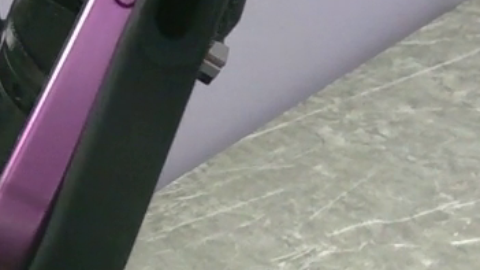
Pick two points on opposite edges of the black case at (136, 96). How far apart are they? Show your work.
Physical size: about 1.1 cm
Endpoints: (105, 83), (181, 115)
Size in pixels = sqrt((181 - 105)^2 + (115 - 83)^2) = 82 px
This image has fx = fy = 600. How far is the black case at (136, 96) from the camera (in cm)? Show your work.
Distance from the camera = focal length * physical size / size in pixels = 600 * 1.1 / 82 = 8.0 cm
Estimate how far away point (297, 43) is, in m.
0.749
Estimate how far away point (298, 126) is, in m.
0.691
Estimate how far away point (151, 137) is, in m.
0.077
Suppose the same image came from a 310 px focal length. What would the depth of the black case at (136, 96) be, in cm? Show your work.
Distance from the camera = focal length * physical size / size in pixels = 310 * 1.1 / 82 = 4.2 cm
